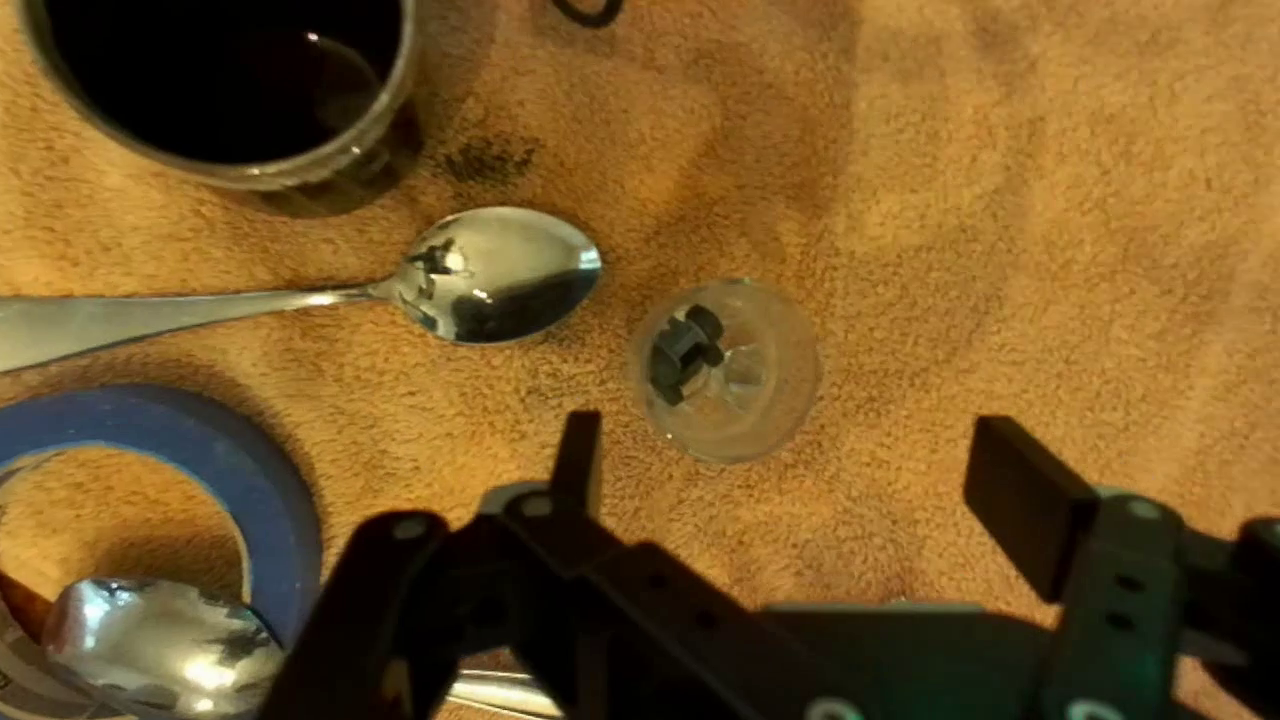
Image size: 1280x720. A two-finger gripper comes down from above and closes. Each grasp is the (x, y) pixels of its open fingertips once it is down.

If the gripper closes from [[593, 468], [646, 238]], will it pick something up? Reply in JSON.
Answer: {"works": false, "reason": "slips"}

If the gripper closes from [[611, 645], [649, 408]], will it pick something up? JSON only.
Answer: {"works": false, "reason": "slips"}

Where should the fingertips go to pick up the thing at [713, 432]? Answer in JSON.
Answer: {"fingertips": [[687, 485], [728, 251]]}

